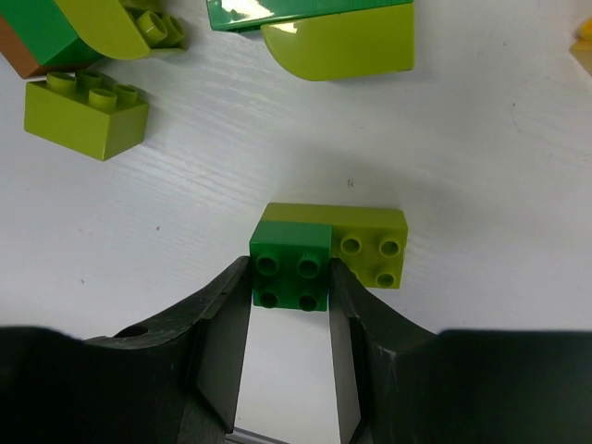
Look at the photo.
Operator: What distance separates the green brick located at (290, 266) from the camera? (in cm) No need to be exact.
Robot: 14
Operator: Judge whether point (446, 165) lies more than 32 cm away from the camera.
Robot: No
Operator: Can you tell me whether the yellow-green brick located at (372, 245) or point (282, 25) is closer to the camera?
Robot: point (282, 25)
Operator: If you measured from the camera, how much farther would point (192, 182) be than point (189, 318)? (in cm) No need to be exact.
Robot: 9
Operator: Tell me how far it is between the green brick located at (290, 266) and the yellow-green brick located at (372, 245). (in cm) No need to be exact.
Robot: 4
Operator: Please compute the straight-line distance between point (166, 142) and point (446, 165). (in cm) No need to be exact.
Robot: 13
